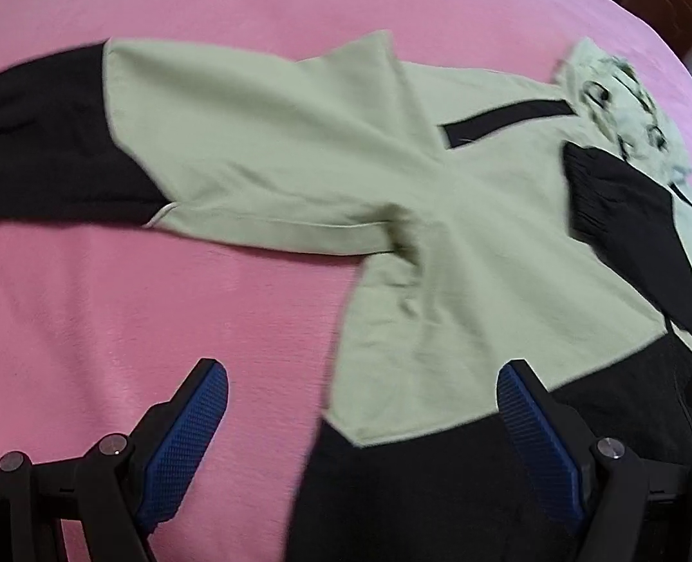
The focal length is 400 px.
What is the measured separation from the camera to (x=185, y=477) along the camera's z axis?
0.261 ft

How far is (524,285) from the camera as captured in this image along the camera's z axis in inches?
9.16

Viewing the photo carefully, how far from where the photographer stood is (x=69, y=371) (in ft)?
0.526

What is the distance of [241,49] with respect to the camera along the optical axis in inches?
12.10

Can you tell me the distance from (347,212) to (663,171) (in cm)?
43.7

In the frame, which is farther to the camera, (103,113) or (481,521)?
(103,113)

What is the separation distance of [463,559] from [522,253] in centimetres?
19.0

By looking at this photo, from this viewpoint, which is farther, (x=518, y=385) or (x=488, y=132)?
(x=488, y=132)

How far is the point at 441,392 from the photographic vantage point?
0.196m

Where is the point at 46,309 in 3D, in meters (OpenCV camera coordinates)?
(-0.162, 0.018, 0.169)

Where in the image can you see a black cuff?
(18, 159)

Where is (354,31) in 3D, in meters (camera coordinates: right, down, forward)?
(0.007, -0.259, 0.355)

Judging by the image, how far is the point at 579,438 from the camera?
0.071 meters

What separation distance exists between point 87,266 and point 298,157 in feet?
0.466

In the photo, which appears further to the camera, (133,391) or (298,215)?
(298,215)

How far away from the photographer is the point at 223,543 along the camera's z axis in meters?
0.144

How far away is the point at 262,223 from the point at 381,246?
67 mm

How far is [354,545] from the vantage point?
0.150m
